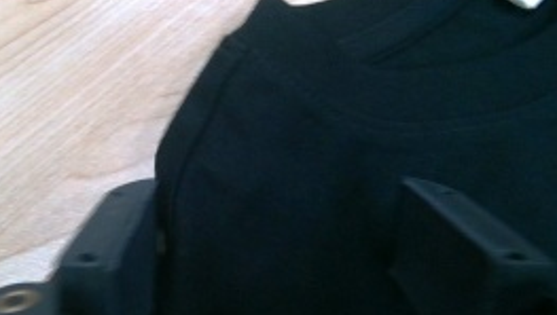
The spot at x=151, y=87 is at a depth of 12 centimetres.
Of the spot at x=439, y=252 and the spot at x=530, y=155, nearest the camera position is the spot at x=439, y=252.
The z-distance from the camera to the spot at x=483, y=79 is 11 centimetres.
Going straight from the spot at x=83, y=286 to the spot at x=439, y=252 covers 6 centimetres.
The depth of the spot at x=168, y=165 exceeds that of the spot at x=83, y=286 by 4 centimetres.
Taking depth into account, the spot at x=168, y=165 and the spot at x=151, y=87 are 3 centimetres apart.
